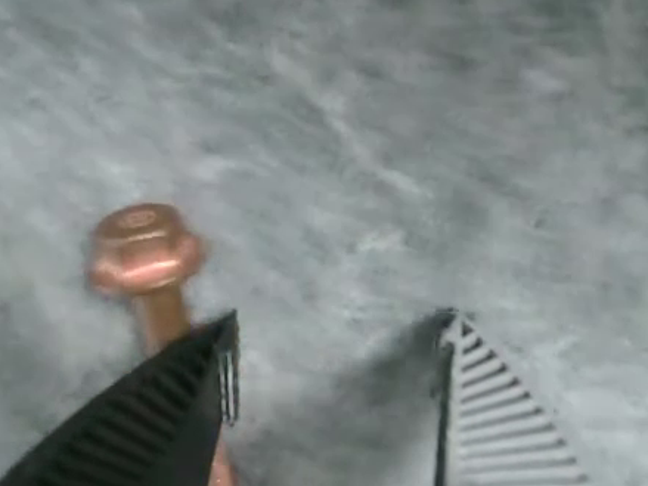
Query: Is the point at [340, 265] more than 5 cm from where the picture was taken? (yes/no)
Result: yes
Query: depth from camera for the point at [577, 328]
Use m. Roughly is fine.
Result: 0.13 m
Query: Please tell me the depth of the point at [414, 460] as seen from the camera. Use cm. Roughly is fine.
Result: 14 cm
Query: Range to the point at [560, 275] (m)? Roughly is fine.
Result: 0.12 m
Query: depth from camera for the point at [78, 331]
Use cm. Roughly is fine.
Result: 13 cm
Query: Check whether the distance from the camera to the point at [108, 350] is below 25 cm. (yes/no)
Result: yes
